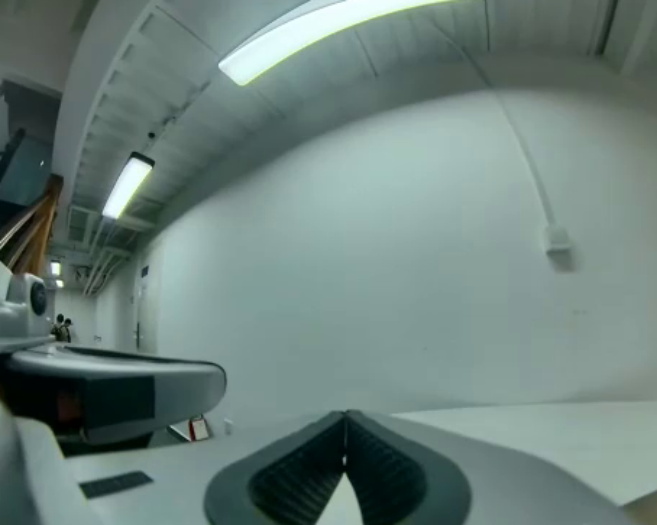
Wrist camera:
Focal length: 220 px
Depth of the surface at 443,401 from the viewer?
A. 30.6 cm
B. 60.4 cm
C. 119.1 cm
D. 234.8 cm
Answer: B
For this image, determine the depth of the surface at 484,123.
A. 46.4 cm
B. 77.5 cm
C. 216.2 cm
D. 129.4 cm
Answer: B
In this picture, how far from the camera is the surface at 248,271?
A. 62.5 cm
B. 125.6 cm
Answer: B
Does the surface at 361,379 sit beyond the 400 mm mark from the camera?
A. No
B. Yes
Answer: B
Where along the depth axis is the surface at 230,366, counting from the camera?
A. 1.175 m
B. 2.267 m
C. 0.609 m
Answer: A
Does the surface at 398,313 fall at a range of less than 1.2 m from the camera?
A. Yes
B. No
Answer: A
